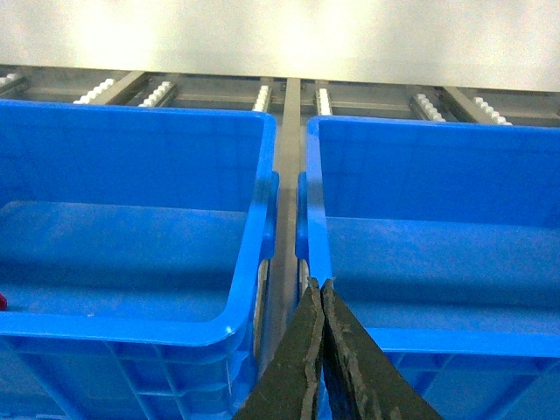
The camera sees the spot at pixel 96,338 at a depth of 19 centimeters.
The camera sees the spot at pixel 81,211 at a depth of 51 centimeters.
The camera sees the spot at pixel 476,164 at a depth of 47 centimeters.
